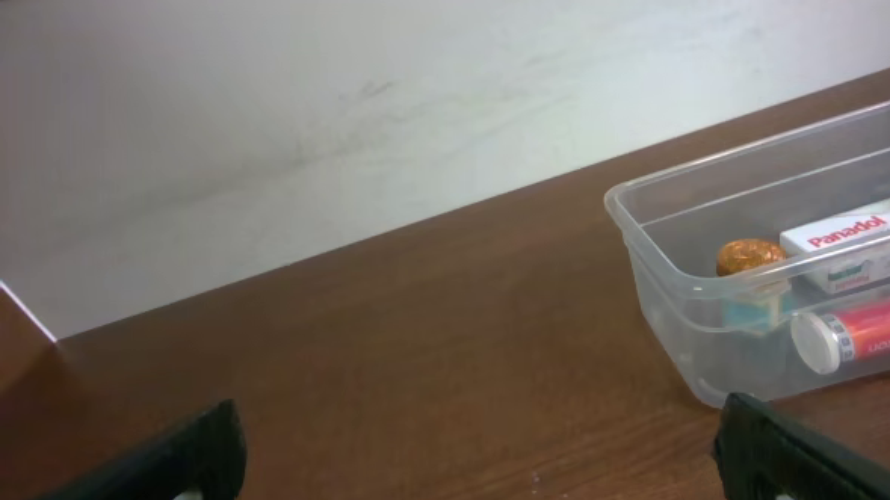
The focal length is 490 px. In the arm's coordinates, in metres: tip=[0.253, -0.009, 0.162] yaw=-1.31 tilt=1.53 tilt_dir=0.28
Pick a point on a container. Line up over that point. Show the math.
Container: pixel (854, 159)
Where the gripper would land: below the picture
Offset right in the picture: about 0.242 m
Offset up in the picture: about 0.268 m
Picture right, in the arm's axes = (cos(yaw), sin(yaw)) = (cos(-1.31), sin(-1.31)) = (0.258, -0.966)
Picture up, in the arm's axes = (-sin(yaw), cos(yaw)) = (0.966, 0.258)
Move = offset right * picture right + offset up * picture up = 0.242 * (0.258, -0.966) + 0.268 * (0.966, 0.258) = (0.321, -0.165) m
New position = tip + move = (0.253, -0.009) + (0.321, -0.165) = (0.574, -0.174) m
Distance to move = sqrt(0.321^2 + (-0.165)^2) = 0.361 m
Lined up to begin with (within 0.02 m)? 0.361 >= 0.02, so no
